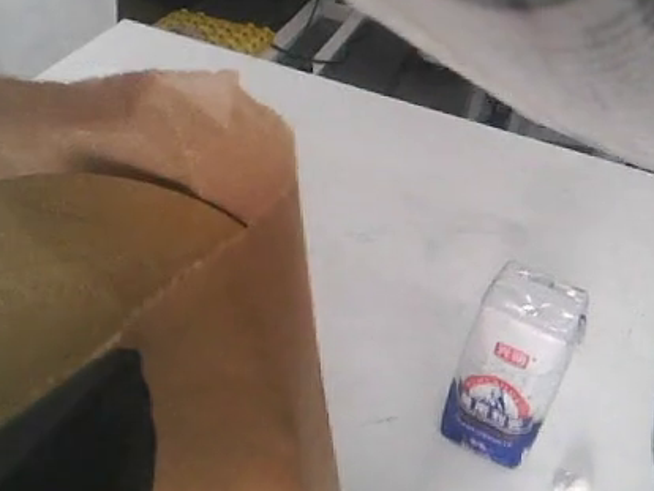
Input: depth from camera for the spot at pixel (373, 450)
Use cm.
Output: 41.3 centimetres
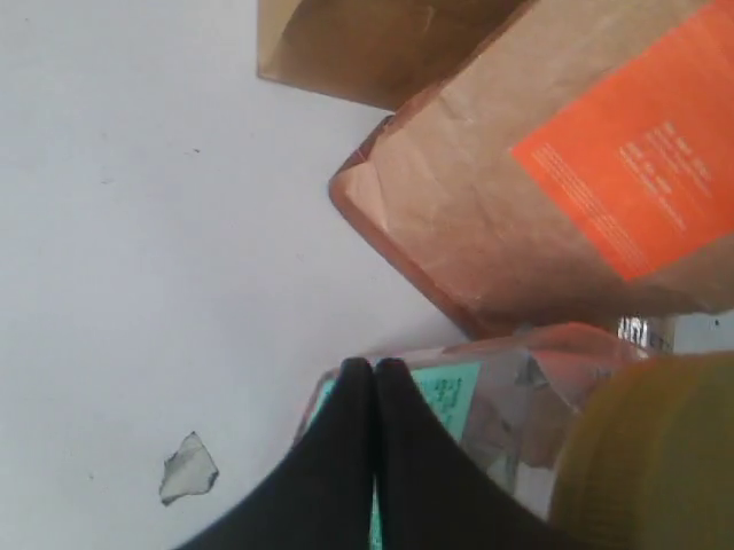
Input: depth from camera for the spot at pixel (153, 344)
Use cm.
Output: 21.3 centimetres
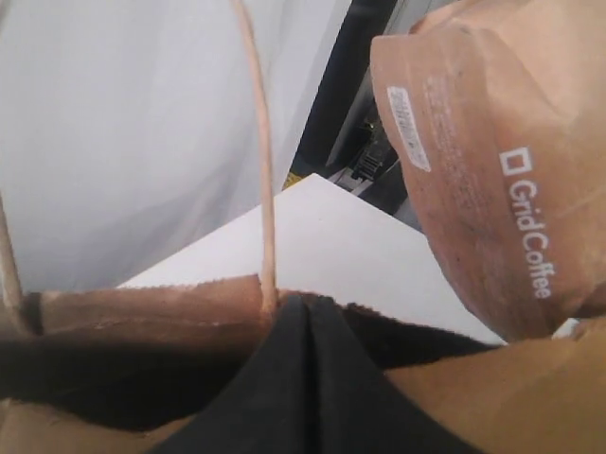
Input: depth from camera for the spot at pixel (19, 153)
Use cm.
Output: 35.3 centimetres
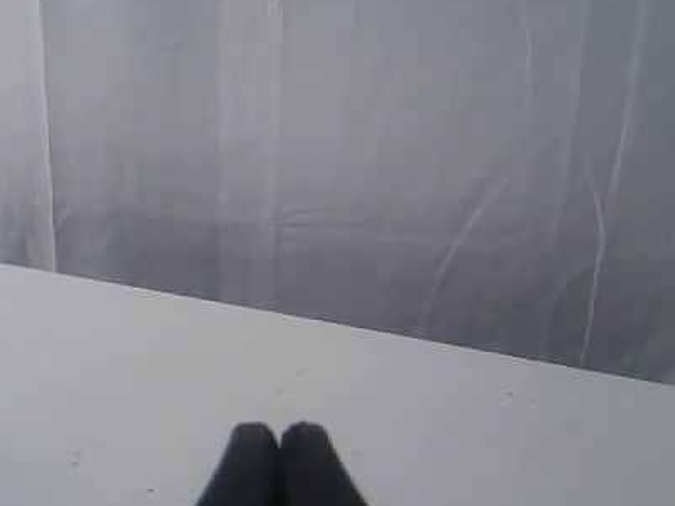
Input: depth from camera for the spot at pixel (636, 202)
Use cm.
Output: 78.5 centimetres
